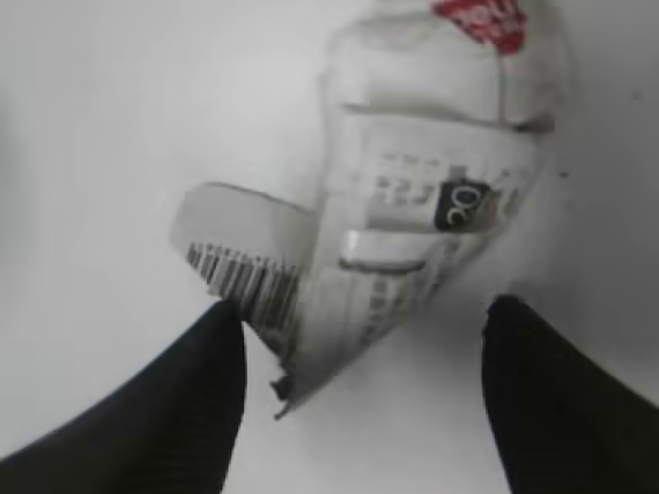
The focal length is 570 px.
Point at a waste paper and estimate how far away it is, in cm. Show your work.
Pixel: (405, 177)
Edges: (324, 117), (469, 259)
Size in pixels = √((469 − 324)² + (259 − 117)²) = 203 px
Actual size ≈ 4.3 cm
Distance from the camera = focal length × actual size / size in pixels = 570 × 4.3 / 203 = 12.1 cm
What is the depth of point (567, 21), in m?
0.108
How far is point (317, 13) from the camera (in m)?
0.113
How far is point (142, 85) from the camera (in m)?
0.121
